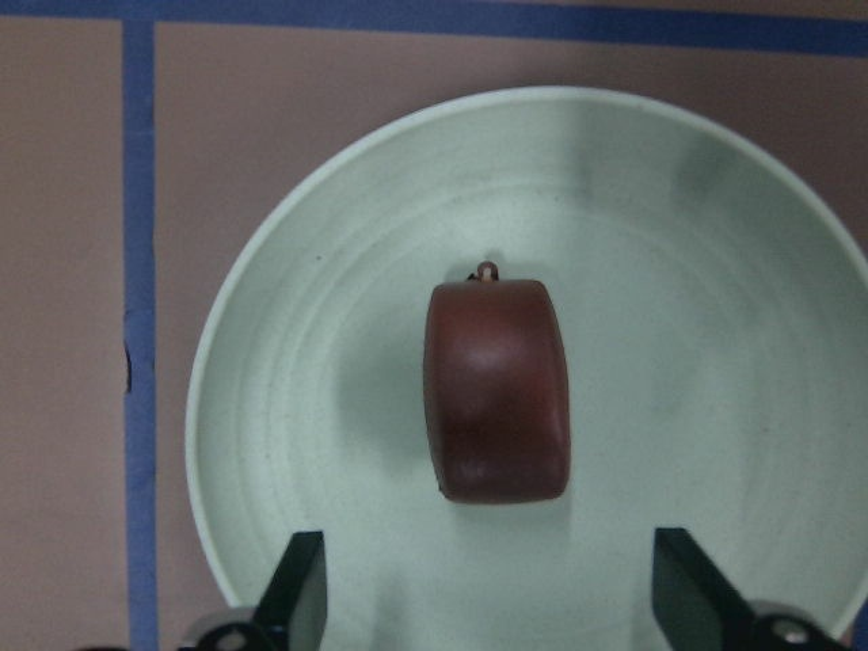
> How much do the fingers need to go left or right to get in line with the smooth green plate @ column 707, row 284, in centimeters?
6.7 cm right
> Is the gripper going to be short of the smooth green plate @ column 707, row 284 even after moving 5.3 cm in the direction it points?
nope
